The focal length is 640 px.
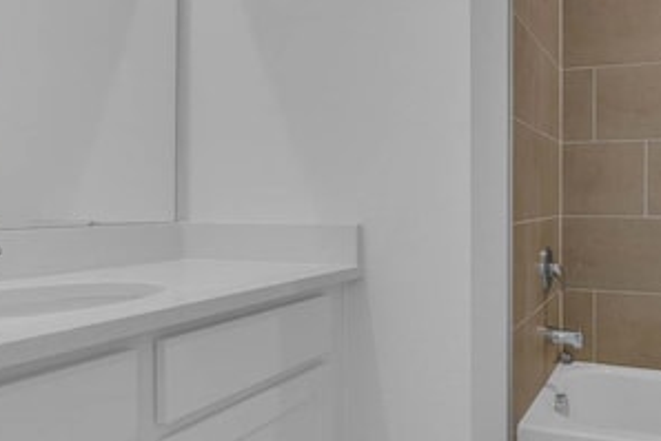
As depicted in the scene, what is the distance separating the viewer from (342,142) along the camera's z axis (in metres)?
1.58

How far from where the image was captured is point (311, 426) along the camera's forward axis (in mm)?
1487

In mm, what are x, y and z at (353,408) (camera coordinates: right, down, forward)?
(68, 449, 1589)

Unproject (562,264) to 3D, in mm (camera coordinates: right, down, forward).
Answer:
(895, 173, 2368)

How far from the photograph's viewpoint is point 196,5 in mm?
1812

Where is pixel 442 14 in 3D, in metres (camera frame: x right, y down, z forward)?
(0.26, -0.47, 1.43)

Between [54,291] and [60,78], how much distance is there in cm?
52

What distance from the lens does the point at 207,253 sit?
181cm

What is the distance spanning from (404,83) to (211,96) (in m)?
0.57

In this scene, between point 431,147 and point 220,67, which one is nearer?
point 431,147

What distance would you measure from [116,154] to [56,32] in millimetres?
313

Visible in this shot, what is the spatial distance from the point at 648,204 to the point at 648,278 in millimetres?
271

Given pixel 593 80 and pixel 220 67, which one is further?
pixel 593 80

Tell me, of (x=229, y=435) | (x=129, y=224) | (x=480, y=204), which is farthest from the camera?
(x=129, y=224)

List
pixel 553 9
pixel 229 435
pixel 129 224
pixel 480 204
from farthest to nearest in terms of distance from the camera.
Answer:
pixel 553 9
pixel 129 224
pixel 480 204
pixel 229 435

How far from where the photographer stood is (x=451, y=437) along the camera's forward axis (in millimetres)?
1474

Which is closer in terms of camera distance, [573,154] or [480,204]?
[480,204]

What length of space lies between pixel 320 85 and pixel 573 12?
49.3 inches

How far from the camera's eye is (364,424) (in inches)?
62.2

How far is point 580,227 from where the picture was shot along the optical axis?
233 cm

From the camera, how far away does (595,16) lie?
7.36 ft

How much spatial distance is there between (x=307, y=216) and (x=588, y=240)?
48.4 inches

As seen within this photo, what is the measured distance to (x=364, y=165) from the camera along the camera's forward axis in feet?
5.11
